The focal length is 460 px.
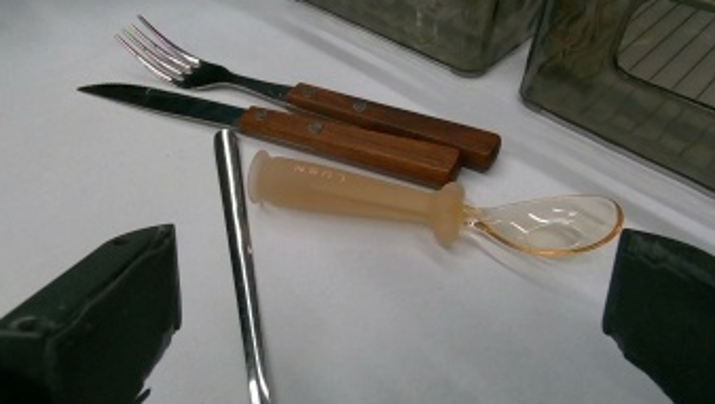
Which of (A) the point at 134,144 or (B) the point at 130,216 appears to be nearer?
(B) the point at 130,216

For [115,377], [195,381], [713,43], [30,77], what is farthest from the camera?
[30,77]

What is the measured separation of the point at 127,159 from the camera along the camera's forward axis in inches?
7.93

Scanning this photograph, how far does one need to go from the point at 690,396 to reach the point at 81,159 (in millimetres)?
226

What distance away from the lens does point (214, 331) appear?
0.479 feet

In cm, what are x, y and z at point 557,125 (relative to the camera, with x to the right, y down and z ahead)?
(8.6, -3.3, 20.0)

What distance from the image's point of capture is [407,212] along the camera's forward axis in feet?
0.539

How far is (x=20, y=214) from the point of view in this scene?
7.24 inches

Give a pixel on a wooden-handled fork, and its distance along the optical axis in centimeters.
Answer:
(320,89), 21.0 centimeters

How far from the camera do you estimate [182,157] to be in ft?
0.657

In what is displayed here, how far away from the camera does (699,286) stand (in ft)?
0.238

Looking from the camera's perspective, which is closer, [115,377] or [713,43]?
[115,377]

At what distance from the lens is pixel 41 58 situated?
0.868 feet

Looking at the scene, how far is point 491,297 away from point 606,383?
3.9cm

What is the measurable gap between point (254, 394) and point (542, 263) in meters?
0.102

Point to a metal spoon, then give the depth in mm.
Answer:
(242,271), 160 mm

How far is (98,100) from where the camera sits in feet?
0.763

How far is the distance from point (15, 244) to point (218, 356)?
3.99 inches

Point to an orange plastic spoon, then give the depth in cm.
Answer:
[426, 206], 16.3 cm

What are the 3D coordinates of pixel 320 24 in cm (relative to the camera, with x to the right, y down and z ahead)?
(-2.2, -10.4, 26.9)
